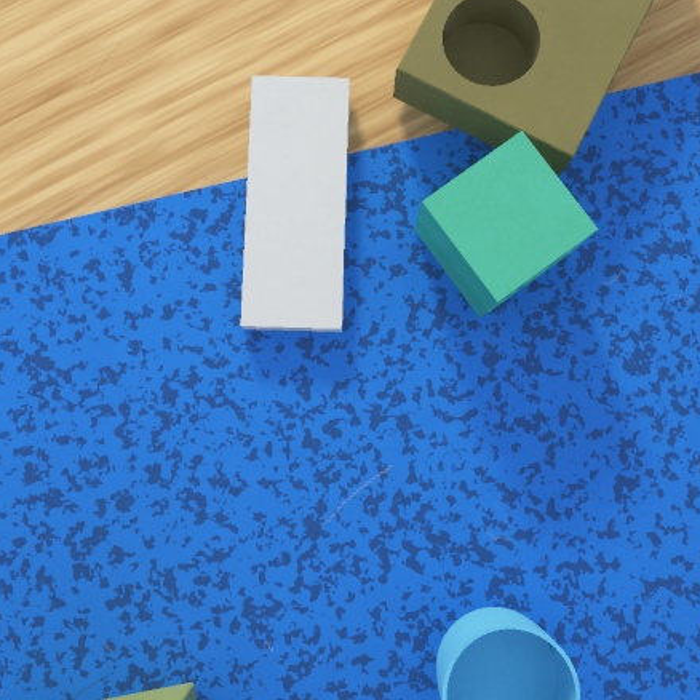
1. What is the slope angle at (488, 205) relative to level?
About 0 degrees.
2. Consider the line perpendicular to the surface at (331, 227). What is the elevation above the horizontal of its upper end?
About 90 degrees.
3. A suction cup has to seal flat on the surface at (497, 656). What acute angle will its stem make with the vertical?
About 0 degrees.
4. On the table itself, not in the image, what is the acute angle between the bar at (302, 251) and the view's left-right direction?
About 88 degrees.
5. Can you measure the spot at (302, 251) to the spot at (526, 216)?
About 66 millimetres.
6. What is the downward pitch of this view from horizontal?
About 85 degrees.
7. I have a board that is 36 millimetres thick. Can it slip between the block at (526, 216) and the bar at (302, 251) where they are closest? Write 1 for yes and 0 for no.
0
